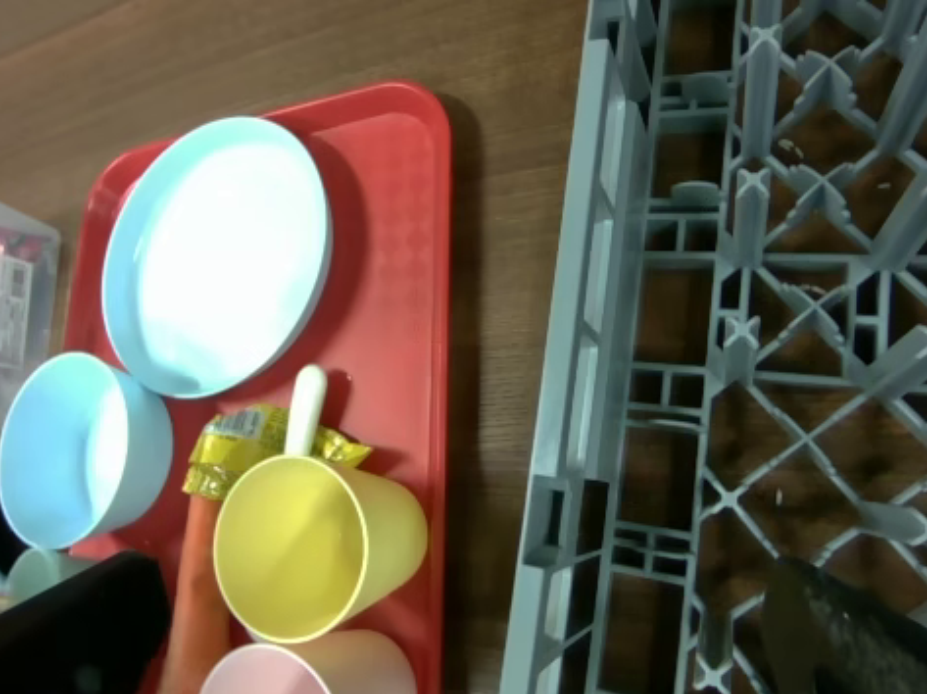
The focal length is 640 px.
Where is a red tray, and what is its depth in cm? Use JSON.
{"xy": [375, 134], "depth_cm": 39.0}
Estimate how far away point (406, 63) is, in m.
0.395
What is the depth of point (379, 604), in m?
0.325
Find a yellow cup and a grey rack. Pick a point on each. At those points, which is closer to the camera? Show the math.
Yellow cup: pixel (318, 547), depth ≈ 32.5 cm
Grey rack: pixel (585, 440), depth ≈ 24.0 cm
Compare the depths: 24.0 < 32.5
Closer to the camera: grey rack
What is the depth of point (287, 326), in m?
0.384
